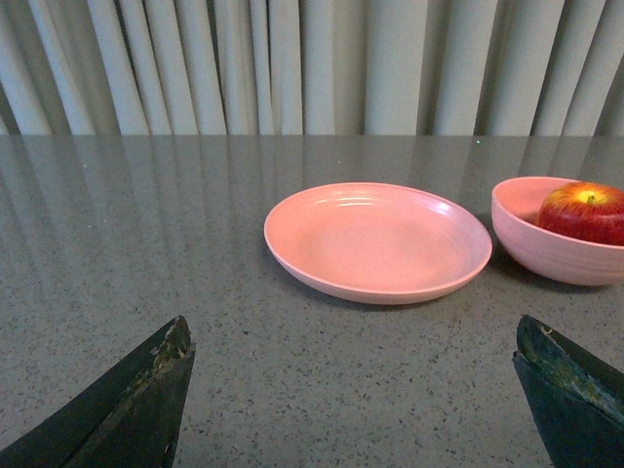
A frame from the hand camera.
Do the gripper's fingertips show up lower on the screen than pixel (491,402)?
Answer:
nope
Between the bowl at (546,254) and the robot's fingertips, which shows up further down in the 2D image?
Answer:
the robot's fingertips
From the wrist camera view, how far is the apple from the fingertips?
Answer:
286 millimetres
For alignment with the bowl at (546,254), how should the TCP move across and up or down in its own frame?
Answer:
right 161 millimetres, then down 80 millimetres
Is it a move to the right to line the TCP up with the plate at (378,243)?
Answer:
yep
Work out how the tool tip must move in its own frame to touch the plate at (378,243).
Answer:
right 54 millimetres, then down 115 millimetres, then forward 234 millimetres
